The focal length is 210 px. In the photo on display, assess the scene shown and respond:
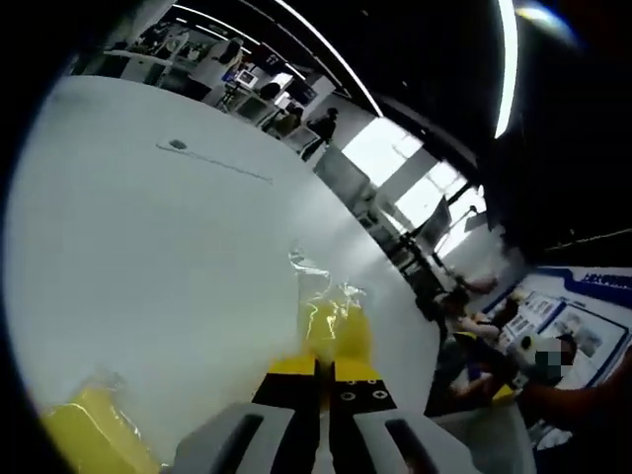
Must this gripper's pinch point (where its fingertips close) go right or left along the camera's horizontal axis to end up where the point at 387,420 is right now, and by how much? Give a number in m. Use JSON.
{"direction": "right", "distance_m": 0.022}

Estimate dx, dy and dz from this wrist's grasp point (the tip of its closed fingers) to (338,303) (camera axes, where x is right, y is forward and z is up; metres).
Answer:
(0.010, 0.001, 0.021)

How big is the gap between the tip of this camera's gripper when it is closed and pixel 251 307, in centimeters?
9.9

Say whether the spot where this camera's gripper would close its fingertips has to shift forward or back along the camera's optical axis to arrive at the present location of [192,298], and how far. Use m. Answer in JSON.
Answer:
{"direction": "forward", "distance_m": 0.024}

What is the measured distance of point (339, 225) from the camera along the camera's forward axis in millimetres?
593

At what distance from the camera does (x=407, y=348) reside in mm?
368

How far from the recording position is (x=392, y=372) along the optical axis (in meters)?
0.276

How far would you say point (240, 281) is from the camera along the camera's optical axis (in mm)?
205

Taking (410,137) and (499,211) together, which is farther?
(410,137)

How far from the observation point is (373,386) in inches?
2.76

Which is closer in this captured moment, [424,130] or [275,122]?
[275,122]

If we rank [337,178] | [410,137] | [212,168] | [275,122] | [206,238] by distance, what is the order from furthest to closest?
[410,137] > [275,122] > [337,178] > [212,168] > [206,238]

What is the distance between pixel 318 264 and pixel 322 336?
246mm

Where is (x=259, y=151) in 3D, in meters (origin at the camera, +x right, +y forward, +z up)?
(-0.206, 0.564, 0.319)

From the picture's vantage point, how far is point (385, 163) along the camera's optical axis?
13.734ft

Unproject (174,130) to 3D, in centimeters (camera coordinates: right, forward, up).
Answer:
(-30.9, 28.3, 25.4)

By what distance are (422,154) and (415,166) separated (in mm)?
334

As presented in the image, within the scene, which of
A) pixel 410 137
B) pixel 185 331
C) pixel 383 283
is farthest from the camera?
pixel 410 137

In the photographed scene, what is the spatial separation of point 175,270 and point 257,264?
105 millimetres

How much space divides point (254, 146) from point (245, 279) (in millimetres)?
524

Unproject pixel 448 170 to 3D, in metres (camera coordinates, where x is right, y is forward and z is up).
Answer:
(2.531, 3.523, 1.755)

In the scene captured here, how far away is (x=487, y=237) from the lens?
3088 millimetres

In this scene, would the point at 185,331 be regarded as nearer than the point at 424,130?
Yes

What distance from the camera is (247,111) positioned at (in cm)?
177.3

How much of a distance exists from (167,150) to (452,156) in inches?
183.56

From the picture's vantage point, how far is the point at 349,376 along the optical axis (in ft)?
0.268

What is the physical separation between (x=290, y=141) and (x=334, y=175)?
156.0 cm
